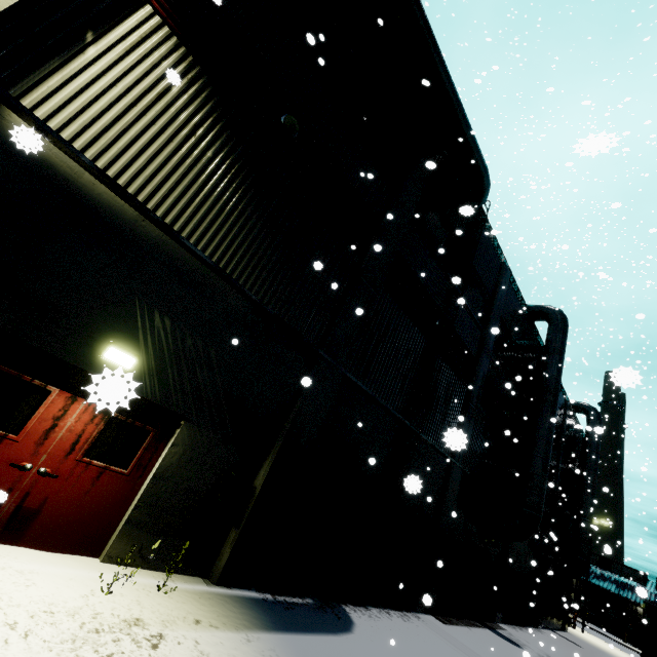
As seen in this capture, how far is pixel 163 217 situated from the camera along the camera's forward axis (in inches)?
222

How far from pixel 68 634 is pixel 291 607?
4444 millimetres

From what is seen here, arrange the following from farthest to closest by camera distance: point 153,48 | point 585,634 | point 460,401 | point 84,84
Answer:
point 585,634 → point 460,401 → point 153,48 → point 84,84

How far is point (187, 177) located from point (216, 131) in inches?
45.9

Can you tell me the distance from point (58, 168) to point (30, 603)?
17.8 feet

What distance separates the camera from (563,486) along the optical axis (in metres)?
24.9

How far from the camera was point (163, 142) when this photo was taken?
5.64 m

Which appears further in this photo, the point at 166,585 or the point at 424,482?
the point at 424,482

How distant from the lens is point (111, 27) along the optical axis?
16.8ft

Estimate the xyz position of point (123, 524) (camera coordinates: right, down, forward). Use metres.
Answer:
(-3.25, 3.10, 5.21)

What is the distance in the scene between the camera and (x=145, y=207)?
5207 mm

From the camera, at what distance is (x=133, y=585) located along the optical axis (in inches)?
190

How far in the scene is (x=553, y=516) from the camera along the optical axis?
2223 cm

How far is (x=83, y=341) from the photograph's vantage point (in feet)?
16.0

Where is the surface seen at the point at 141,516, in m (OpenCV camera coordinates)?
(-3.07, 3.09, 5.38)

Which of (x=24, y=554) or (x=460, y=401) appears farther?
(x=460, y=401)

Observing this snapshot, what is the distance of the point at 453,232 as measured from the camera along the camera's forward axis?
508 inches

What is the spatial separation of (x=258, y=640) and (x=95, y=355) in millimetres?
4953

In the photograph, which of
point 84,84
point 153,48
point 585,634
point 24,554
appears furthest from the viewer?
point 585,634

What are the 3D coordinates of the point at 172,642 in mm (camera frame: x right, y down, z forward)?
(-1923, 3878, 4062)

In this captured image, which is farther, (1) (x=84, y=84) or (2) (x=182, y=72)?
(2) (x=182, y=72)

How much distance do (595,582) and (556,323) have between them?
6274cm

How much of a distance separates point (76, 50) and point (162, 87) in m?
1.18
